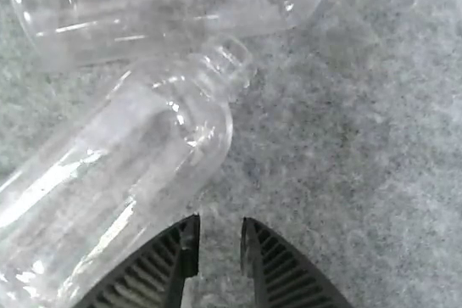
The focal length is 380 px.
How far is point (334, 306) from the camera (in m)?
0.090
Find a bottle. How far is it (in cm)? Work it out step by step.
Location: (86, 14)
Opposite edges: (19, 16), (308, 16)
Apparent size = 308 − 19 = 289 px
Real size ≈ 10.7 cm
Depth = focal length × real size / apparent size = 380 × 10.7 / 289 = 14.1 cm
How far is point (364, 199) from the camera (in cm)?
14.2
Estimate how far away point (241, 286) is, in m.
0.135
